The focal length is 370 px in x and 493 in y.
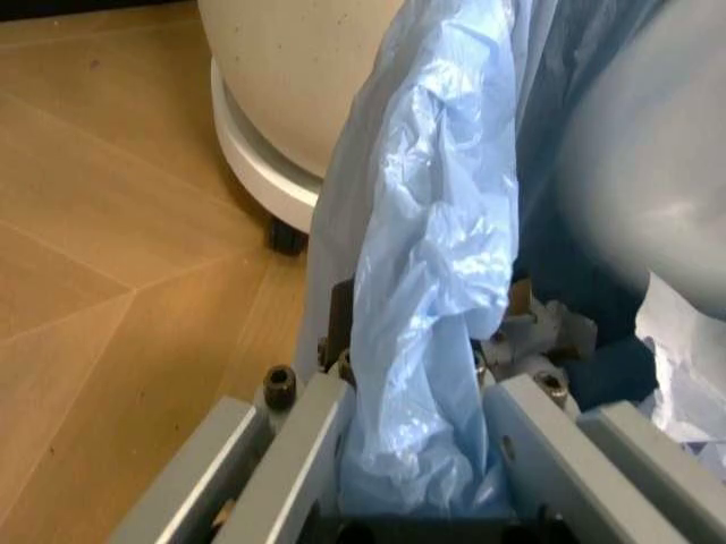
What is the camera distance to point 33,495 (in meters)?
0.370

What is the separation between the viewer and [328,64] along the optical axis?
0.327m

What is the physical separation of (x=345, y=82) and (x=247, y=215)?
275mm

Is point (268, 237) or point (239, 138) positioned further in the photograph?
point (268, 237)

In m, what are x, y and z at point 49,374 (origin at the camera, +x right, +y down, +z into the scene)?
(-0.356, 0.087, 0.417)

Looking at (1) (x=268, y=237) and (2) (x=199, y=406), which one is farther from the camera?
(1) (x=268, y=237)

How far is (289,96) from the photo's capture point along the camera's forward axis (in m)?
0.365

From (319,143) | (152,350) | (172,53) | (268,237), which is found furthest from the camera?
(172,53)

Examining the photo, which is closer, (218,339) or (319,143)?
(319,143)

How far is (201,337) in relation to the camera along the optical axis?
46.7 cm

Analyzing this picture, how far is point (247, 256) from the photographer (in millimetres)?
526

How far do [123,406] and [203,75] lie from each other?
1.456ft

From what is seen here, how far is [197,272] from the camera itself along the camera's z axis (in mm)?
502

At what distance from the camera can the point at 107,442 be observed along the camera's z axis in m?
0.401

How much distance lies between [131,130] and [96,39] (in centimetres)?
17.8

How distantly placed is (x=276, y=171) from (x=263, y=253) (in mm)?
109

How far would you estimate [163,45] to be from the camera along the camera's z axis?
2.156 ft

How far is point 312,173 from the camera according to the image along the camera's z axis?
0.457 m

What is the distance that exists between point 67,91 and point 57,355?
0.344 metres

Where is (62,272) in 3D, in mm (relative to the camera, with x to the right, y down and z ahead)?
(-380, 0, 466)

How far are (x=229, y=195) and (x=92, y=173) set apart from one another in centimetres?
19.3

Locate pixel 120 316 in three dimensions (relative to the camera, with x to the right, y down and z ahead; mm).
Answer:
(-300, 41, 457)

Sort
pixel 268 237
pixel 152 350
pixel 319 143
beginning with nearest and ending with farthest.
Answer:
pixel 319 143, pixel 152 350, pixel 268 237
